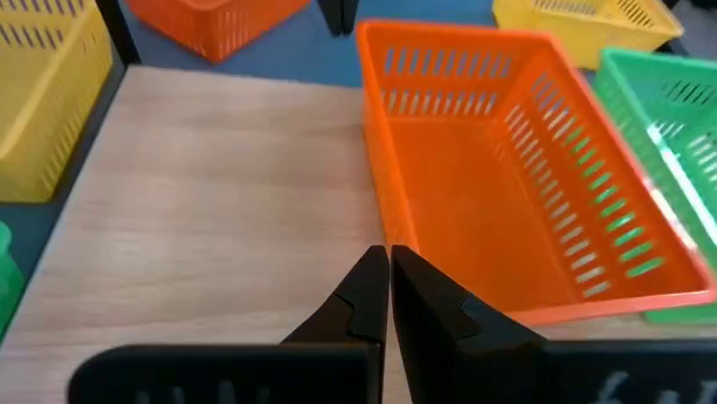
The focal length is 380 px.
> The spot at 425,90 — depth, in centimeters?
about 21.6 centimeters
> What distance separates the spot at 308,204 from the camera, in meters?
about 0.188 meters
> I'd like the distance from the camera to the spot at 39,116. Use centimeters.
about 18.5 centimeters
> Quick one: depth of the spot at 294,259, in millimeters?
about 171 millimeters
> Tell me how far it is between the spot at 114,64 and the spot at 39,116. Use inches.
about 4.3 inches
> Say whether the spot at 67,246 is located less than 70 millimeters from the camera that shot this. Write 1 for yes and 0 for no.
0
